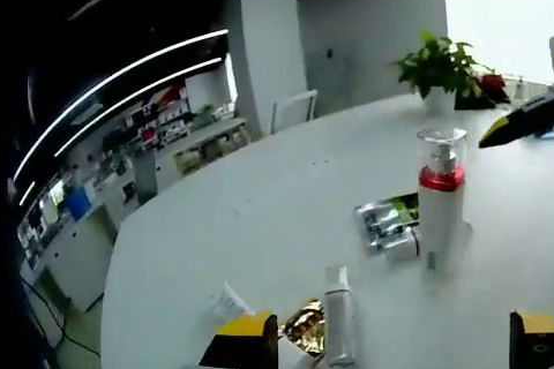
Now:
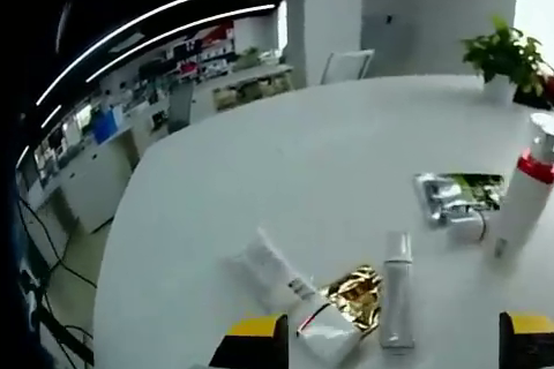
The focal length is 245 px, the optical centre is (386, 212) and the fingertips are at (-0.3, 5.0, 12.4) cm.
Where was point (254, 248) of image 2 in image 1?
[221, 299]
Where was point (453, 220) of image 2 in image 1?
[387, 246]
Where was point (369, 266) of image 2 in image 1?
[318, 300]
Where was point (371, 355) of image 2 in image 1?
out of view
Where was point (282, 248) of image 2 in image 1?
[243, 297]
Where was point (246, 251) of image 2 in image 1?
[215, 303]
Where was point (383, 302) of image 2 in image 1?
[327, 329]
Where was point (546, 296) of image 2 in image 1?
[492, 295]
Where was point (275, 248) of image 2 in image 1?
[238, 298]
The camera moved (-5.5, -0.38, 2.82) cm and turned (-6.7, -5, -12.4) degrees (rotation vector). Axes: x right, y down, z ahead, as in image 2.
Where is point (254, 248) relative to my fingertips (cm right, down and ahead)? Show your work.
Match in image 1: (221, 299)
Lens distortion: too large to triangulate
Estimated depth ≈ 23.4 cm
Right of the camera ≈ -14.2 cm
Down from the camera ≈ 3.9 cm
From the fingertips = (right, down, depth) - fingertips = (-14.2, 3.9, 23.4) - (-0.3, 5.0, 12.4) = (-13.9, -1.1, 11.0) cm
Between the fingers? no
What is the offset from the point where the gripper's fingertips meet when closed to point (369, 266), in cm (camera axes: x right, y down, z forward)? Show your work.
Match in image 1: (318, 300)
Lens distortion: too large to triangulate
Estimated depth ≈ 24.9 cm
Right of the camera = (x - centre x) · depth / focal length = (369 - 386) · 24.9 / 245 = -1.7 cm
Down from the camera = (y - centre y) · depth / focal length = (266 - 212) · 24.9 / 245 = 5.5 cm
From the fingertips = (right, down, depth) - fingertips = (-1.7, 5.5, 24.9) - (-0.3, 5.0, 12.4) = (-1.4, 0.5, 12.5) cm
Between the fingers? no
